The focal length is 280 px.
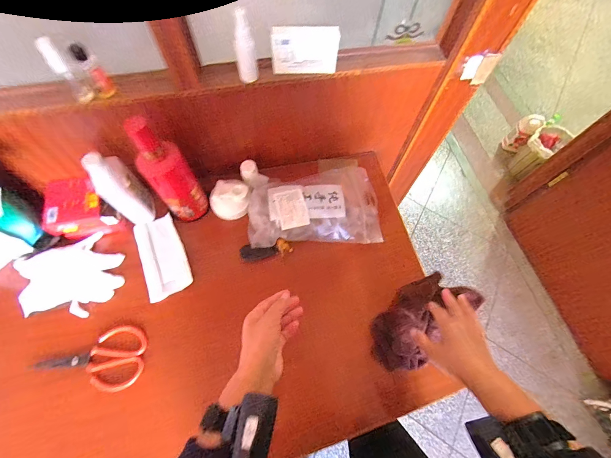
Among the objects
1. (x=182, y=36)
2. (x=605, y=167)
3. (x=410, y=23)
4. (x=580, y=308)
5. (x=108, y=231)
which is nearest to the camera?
(x=182, y=36)

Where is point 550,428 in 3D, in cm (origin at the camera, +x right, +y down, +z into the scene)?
(27.0, 22.0, 31.2)

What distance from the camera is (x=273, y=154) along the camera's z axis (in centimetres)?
66.9

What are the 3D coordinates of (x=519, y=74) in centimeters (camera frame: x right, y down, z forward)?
(139.0, -100.5, 183.4)

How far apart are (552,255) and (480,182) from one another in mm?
490

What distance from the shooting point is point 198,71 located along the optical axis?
0.459 metres

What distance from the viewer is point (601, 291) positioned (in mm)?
1163

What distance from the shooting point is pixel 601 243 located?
1117 mm

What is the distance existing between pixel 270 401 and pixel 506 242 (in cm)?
155.1

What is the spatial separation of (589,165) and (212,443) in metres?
1.435

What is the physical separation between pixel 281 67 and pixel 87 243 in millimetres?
518

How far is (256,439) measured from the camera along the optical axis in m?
0.268

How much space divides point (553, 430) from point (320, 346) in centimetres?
44.0

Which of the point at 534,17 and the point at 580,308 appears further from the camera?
the point at 534,17

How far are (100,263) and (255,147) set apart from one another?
0.399m

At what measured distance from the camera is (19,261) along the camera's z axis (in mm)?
544

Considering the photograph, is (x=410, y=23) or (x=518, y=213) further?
(x=518, y=213)

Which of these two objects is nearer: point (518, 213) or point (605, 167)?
point (605, 167)

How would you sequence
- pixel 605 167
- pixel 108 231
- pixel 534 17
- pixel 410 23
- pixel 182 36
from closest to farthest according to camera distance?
pixel 182 36 → pixel 410 23 → pixel 108 231 → pixel 605 167 → pixel 534 17

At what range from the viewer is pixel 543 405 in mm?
1158

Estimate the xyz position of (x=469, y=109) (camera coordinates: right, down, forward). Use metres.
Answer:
(0.975, -0.709, 1.681)

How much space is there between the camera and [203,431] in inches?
11.63

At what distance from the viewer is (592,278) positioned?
1.179m
